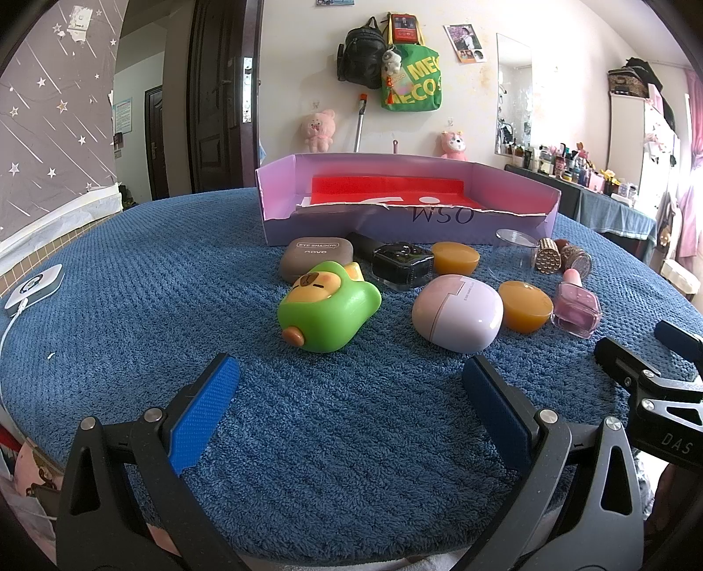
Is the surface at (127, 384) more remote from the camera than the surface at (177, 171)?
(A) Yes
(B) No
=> B
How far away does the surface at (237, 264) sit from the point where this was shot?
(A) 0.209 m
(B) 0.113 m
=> A
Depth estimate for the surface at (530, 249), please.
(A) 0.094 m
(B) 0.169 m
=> B
